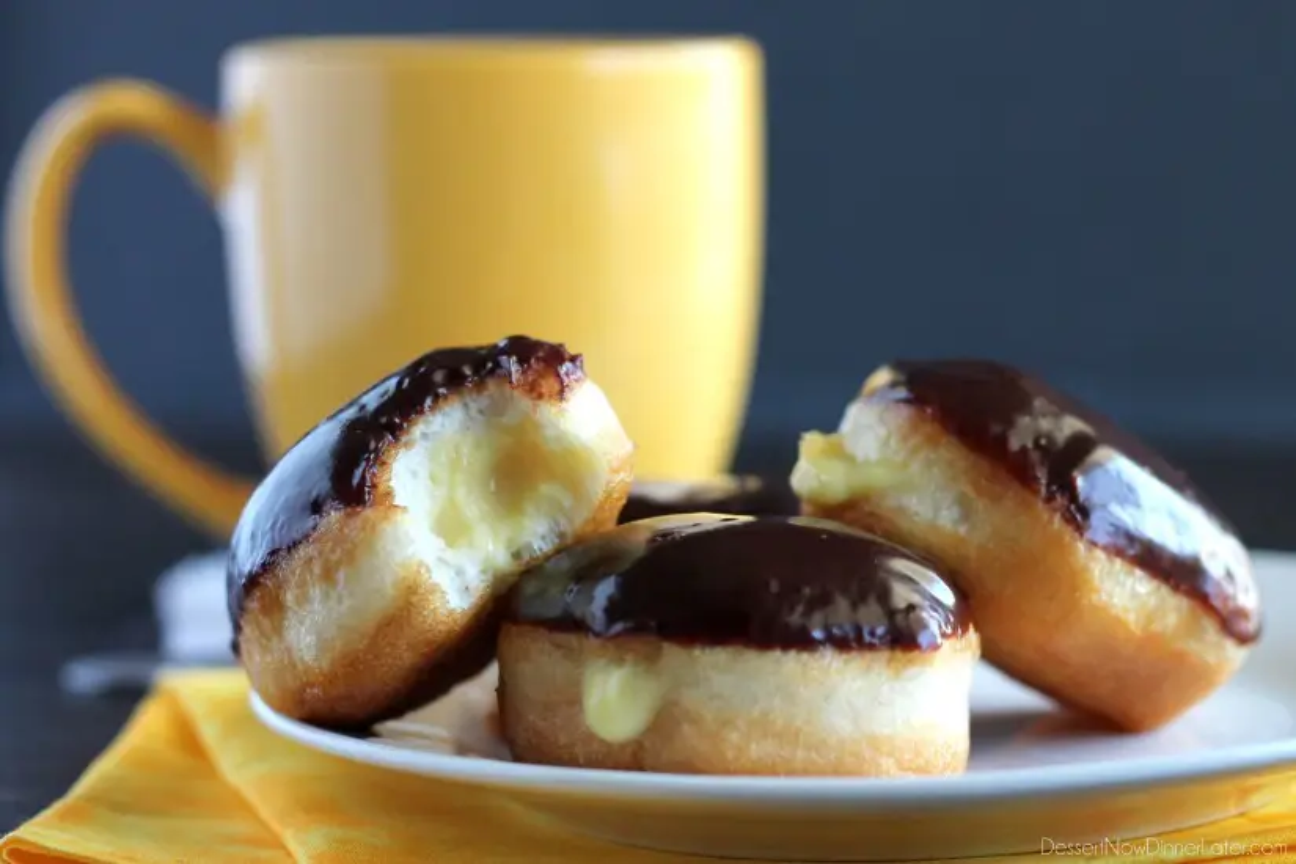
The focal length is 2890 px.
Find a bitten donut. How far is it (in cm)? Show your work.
Position in the image: (1047, 533)
Opposite edges: (855, 401), (1238, 665)
Apparent size = √((1238 - 855)² + (665 - 401)²) = 465 px
Real size ≈ 7.3 cm
Depth = focal length × real size / apparent size = 2890 × 7.3 / 465 = 45.4 cm
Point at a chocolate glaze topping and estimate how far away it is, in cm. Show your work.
Position in the image: (743, 586)
Opposite edges: (520, 580), (963, 602)
Apparent size = √((963 - 520)² + (602 - 580)²) = 444 px
Real size ≈ 6.4 cm
Depth = focal length × real size / apparent size = 2890 × 6.4 / 444 = 41.7 cm
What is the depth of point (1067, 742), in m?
0.474
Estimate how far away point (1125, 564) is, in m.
0.450
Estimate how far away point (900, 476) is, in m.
0.454
